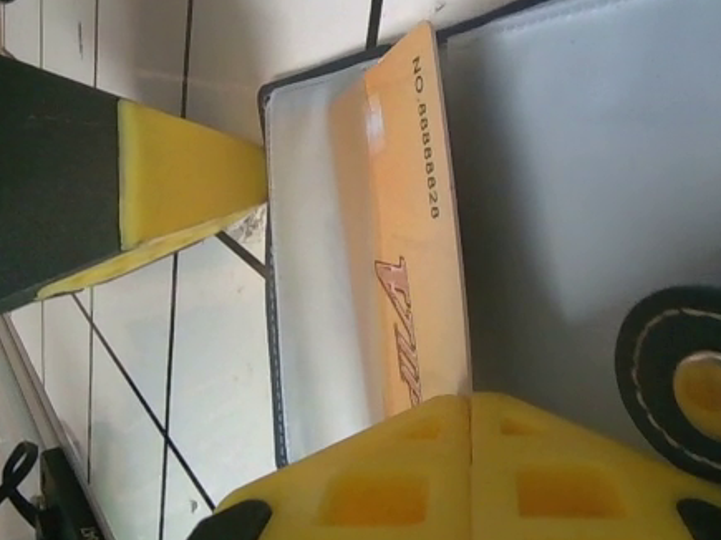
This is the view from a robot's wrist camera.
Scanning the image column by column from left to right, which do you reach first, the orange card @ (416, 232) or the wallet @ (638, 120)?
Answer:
the orange card
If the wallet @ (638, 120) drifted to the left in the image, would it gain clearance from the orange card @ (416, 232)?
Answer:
no
